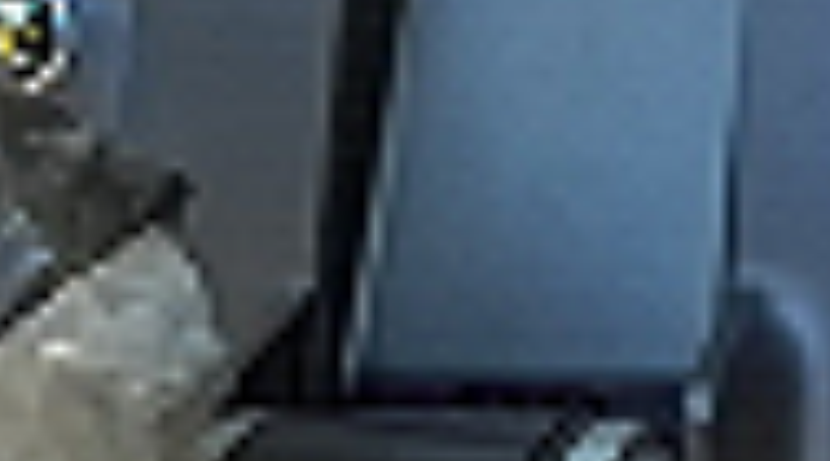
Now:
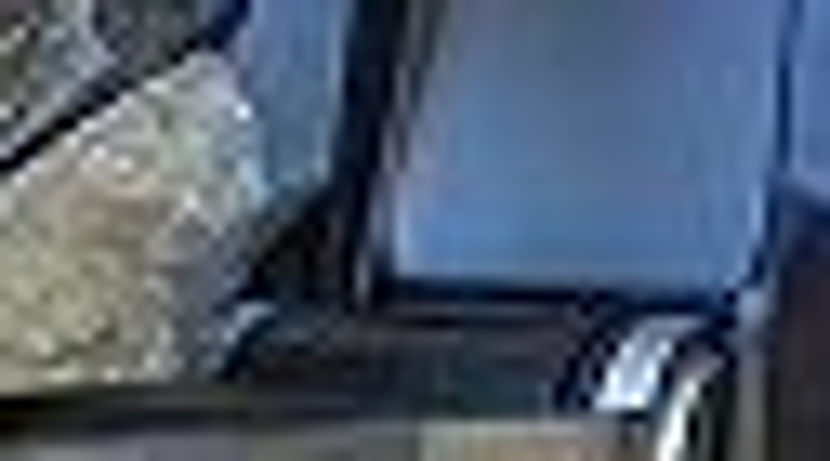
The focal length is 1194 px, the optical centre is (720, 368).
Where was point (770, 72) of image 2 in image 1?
[722, 175]
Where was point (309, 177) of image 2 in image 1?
[296, 285]
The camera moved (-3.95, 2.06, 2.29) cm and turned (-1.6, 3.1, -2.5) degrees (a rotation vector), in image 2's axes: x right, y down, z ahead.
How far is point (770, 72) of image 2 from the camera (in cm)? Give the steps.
Match in image 1: (722, 175)
Lens distortion: small
Without the rotation = (722, 175) rotated by (1.6, -3.1, 2.5) degrees = (666, 139)
Disparity in x = 666 − 770 = -104 px
Pixels from centre = 666 − 720 = -54 px
Depth = (focal length × move right − pixels from centre × move ahead) ÷ disparity = (1194 × (-3.95) − (-54) × 2.29) ÷ (-104) = (-4716.3 − (-123.66)) ÷ (-104) = -4592.64 ÷ (-104) = 44.2 cm
